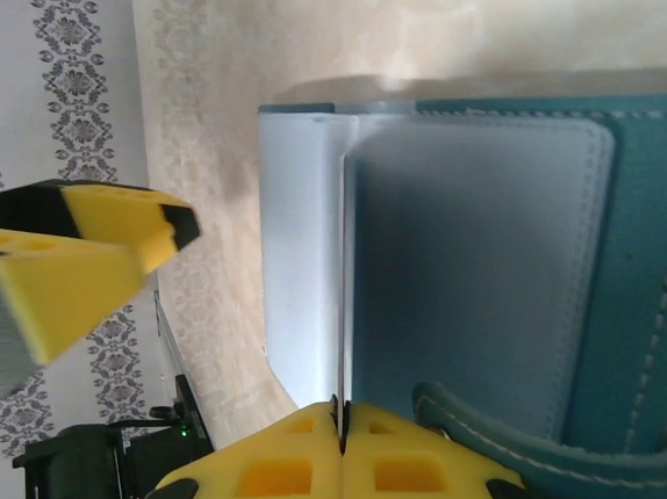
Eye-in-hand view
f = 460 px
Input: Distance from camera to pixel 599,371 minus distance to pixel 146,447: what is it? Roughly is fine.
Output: -36 centimeters
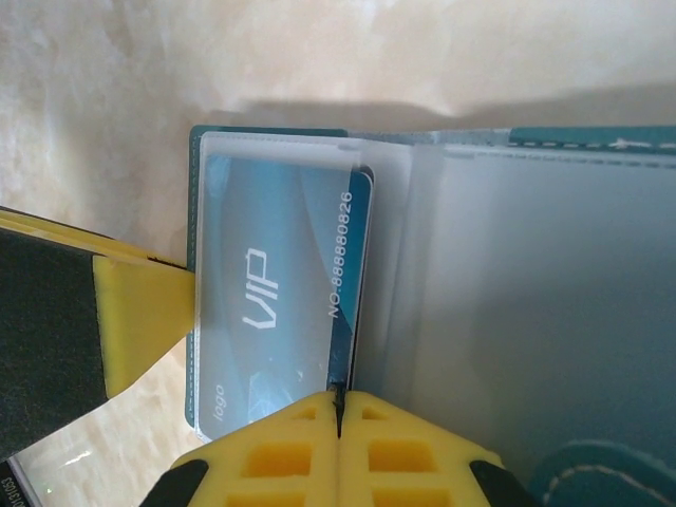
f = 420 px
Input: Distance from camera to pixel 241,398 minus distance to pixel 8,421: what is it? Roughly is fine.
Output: 3 centimeters
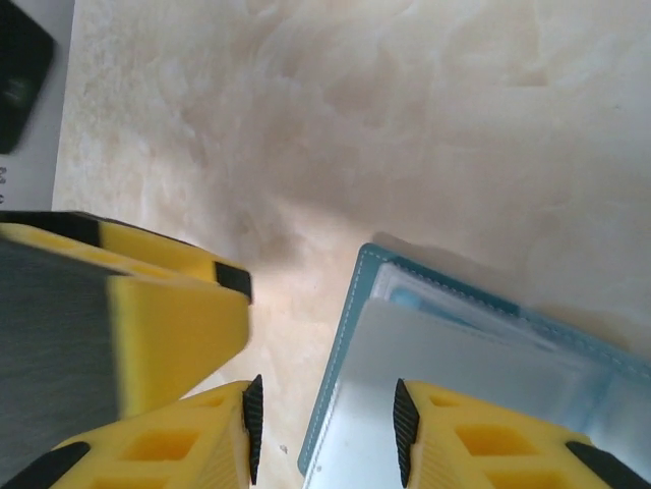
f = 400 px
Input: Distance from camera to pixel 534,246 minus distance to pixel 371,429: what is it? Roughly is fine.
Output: -2 centimeters
